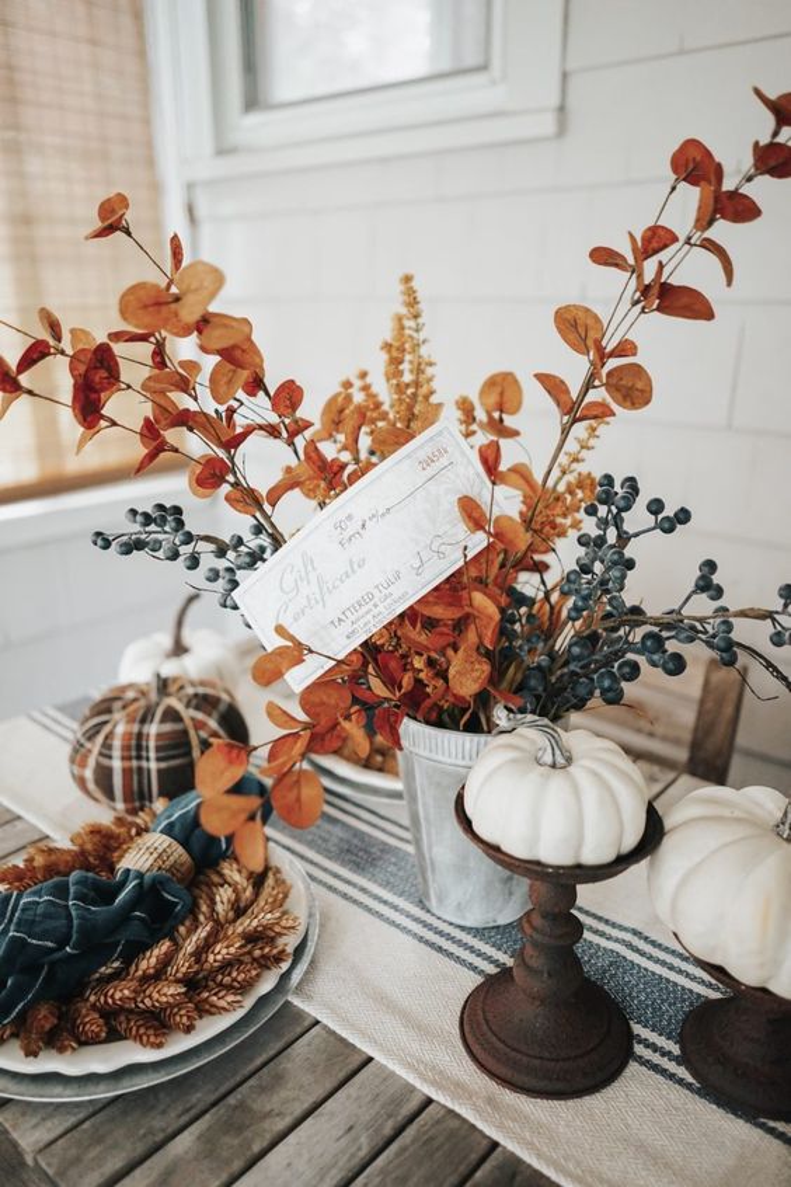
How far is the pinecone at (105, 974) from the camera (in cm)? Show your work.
Edges: (86, 988), (124, 963)
Physical span ≈ 3.4 cm
Span in pixels = √((124 - 86)² + (988 - 963)²) = 45 px
Focal length ≈ 880 px
Distance from the camera = focal length × physical span / span in pixels = 880 × 3.4 / 45 = 66.5 cm
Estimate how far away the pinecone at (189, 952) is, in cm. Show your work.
Edges: (184, 924), (184, 978)
Physical span ≈ 4.0 cm
Span in pixels = 978 - 924 = 54 px
Distance from the camera = focal length × physical span / span in pixels = 880 × 4.0 / 54 = 65.2 cm
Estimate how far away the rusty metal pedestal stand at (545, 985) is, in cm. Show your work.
Edges: (462, 791), (596, 1092)
Physical span ≈ 23.8 cm
Span in pixels = √((596 - 462)² + (1092 - 791)²) = 329 px
Distance from the camera = focal length × physical span / span in pixels = 880 × 23.8 / 329 = 63.7 cm
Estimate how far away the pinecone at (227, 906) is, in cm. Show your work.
Edges: (226, 883), (225, 924)
Physical span ≈ 3.4 cm
Span in pixels = √((226 - 225)² + (924 - 883)²) = 41 px
Distance from the camera = focal length × physical span / span in pixels = 880 × 3.4 / 41 = 73.0 cm
